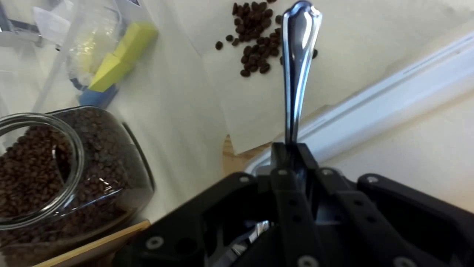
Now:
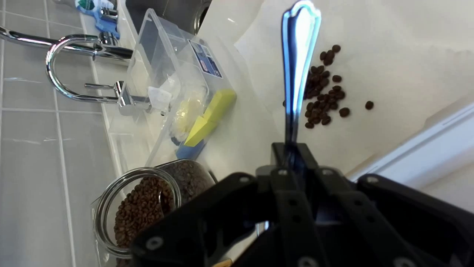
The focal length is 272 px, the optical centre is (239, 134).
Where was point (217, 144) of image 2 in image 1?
[133, 90]
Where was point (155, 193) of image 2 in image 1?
[48, 147]
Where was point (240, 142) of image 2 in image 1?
[162, 89]
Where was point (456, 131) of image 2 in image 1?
[409, 83]
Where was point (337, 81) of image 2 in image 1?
[281, 22]
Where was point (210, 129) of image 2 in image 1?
[124, 71]
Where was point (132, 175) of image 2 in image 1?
[12, 122]
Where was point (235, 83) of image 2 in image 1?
[157, 15]
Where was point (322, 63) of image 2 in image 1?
[265, 0]
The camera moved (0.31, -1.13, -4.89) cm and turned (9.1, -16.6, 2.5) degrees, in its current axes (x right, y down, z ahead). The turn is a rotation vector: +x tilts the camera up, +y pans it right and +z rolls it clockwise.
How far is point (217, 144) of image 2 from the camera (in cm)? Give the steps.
In image 1: (133, 90)
Lens distortion: small
Corrected for the turn = (133, 90) rotated by (-9.1, 16.6, -2.5) degrees = (217, 138)
Disparity in y = 138 - 144 = -6 px, too small to triangulate
Estimated depth ≈ 49.5 cm
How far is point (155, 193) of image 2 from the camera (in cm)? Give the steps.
In image 1: (48, 147)
Lens distortion: small
Corrected for the turn = (48, 147) rotated by (-9.1, 16.6, -2.5) degrees = (147, 192)
Disparity in x = 147 - 155 = -8 px, too small to triangulate
Estimated depth ≈ 44.9 cm
